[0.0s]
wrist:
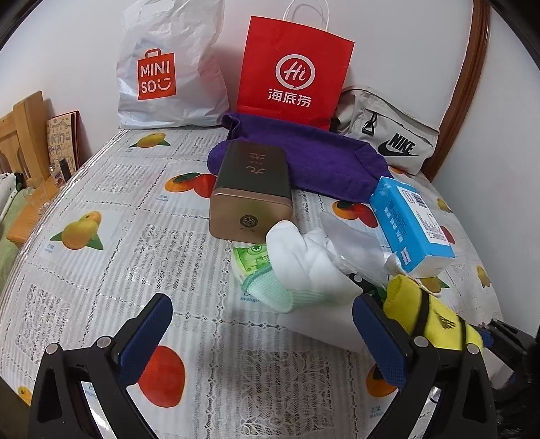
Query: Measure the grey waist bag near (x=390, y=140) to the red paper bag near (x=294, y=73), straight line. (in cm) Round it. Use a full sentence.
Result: The distance from the grey waist bag near (x=390, y=140) to the red paper bag near (x=294, y=73) is 29cm.
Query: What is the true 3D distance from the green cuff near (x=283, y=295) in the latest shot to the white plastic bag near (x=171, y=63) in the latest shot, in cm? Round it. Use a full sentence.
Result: As the crow flies, the green cuff near (x=283, y=295) in the latest shot to the white plastic bag near (x=171, y=63) in the latest shot is 41cm.
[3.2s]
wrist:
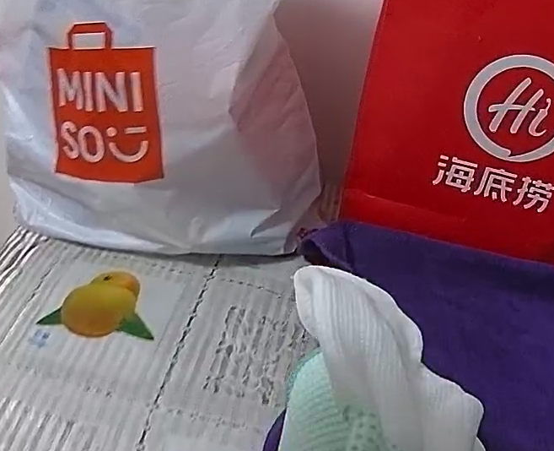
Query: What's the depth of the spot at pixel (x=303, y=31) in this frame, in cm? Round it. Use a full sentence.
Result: The estimated depth of the spot at pixel (x=303, y=31) from the camera is 45cm.
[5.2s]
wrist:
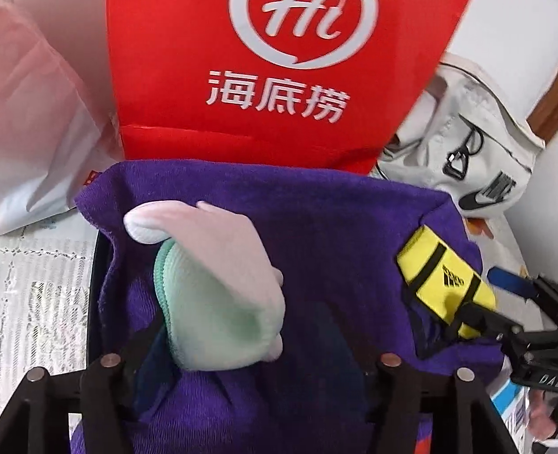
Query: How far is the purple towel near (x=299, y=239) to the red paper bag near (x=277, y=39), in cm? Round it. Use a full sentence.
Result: In the real scene, the purple towel near (x=299, y=239) and the red paper bag near (x=277, y=39) are separated by 15cm, point to point.
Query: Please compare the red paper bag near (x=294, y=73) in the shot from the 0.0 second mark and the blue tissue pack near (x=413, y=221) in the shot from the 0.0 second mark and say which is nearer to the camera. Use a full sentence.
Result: Of the red paper bag near (x=294, y=73) in the shot from the 0.0 second mark and the blue tissue pack near (x=413, y=221) in the shot from the 0.0 second mark, the camera is closer to the blue tissue pack.
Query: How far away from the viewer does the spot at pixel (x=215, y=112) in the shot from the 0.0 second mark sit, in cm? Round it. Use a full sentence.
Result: The spot at pixel (x=215, y=112) in the shot from the 0.0 second mark has a depth from the camera of 41cm.
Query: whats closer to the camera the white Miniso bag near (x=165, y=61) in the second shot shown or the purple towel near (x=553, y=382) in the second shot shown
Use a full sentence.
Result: Of the white Miniso bag near (x=165, y=61) in the second shot shown and the purple towel near (x=553, y=382) in the second shot shown, nearest the camera position is the white Miniso bag.
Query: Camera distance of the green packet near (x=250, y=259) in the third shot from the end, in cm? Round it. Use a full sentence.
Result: From the lens, the green packet near (x=250, y=259) in the third shot from the end is about 19cm away.
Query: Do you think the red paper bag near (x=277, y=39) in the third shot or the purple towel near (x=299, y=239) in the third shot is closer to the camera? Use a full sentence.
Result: Between the purple towel near (x=299, y=239) in the third shot and the red paper bag near (x=277, y=39) in the third shot, the nearer to the camera turns out to be the red paper bag.
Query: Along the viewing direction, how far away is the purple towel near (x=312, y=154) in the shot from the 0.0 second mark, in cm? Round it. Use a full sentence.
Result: From where the picture was taken, the purple towel near (x=312, y=154) in the shot from the 0.0 second mark is about 42cm away.
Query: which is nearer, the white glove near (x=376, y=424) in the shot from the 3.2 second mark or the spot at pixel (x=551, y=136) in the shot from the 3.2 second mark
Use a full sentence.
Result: Between the spot at pixel (x=551, y=136) in the shot from the 3.2 second mark and the white glove near (x=376, y=424) in the shot from the 3.2 second mark, the nearer to the camera turns out to be the white glove near (x=376, y=424) in the shot from the 3.2 second mark.
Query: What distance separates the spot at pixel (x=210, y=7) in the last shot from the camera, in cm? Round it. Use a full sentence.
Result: The z-distance from the camera to the spot at pixel (x=210, y=7) in the last shot is 11cm.
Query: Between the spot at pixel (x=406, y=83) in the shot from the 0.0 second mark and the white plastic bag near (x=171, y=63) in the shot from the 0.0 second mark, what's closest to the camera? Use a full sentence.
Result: For the spot at pixel (x=406, y=83) in the shot from the 0.0 second mark versus the white plastic bag near (x=171, y=63) in the shot from the 0.0 second mark, closer to the camera is the white plastic bag near (x=171, y=63) in the shot from the 0.0 second mark.
